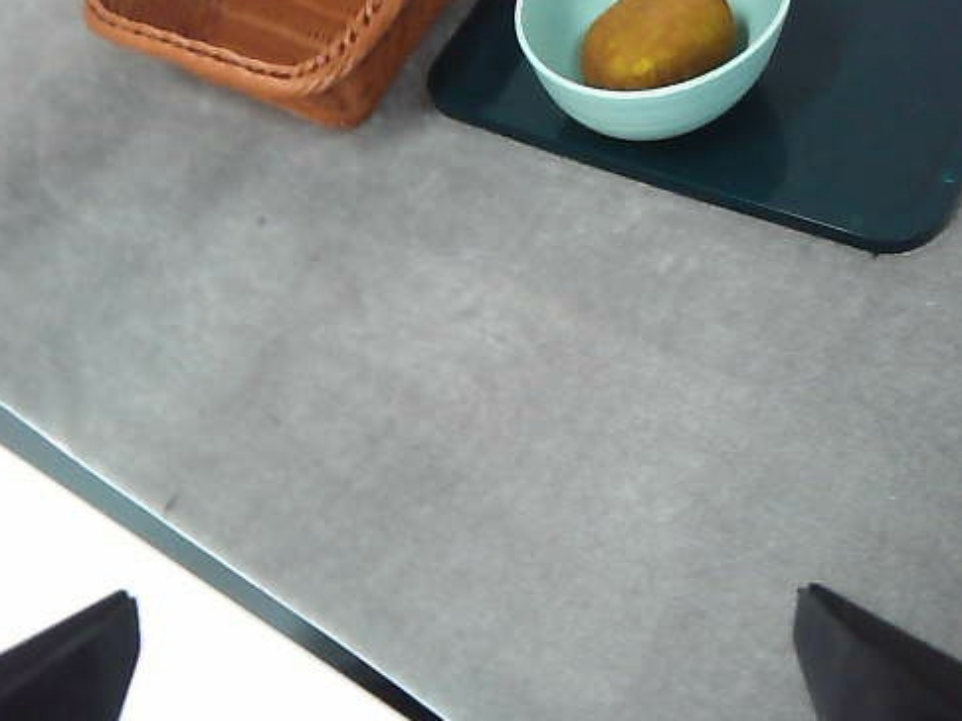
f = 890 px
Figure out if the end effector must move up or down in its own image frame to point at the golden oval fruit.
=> From the wrist cam's viewpoint, getting the tool on the golden oval fruit means going up.
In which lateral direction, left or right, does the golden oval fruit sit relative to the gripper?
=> Compared with the jaws, the golden oval fruit is off to the right.
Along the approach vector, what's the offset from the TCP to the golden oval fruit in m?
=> Looking down the gripper's axis, the fingertips are behind the golden oval fruit by 0.322 meters.
